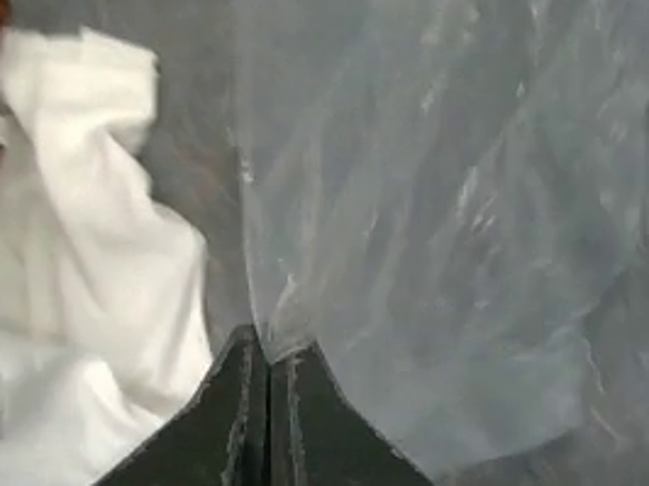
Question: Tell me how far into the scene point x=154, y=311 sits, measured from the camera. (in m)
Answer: Roughly 0.447 meters from the viewpoint.

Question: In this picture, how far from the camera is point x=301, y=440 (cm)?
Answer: Point x=301, y=440 sits about 9.9 centimeters away.

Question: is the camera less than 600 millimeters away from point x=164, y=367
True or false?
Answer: True

